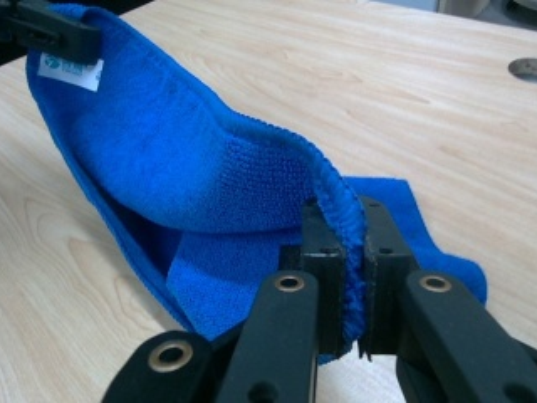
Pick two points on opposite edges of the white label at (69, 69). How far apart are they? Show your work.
Real span ≈ 3.6 cm
Edges: (38, 63), (99, 75)
Span in pixels = sqrt((99 - 38)^2 + (75 - 63)^2) = 62 px
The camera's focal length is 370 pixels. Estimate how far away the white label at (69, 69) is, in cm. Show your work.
Depth = focal length * real span / span in pixels = 370 * 3.6 / 62 = 21.5 cm
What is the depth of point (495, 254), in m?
0.223
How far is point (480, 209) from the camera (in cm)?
24.7
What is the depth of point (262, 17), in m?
0.498
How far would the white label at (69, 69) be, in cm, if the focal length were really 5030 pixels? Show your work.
Depth = focal length * real span / span in pixels = 5030 * 3.6 / 62 = 292.1 cm
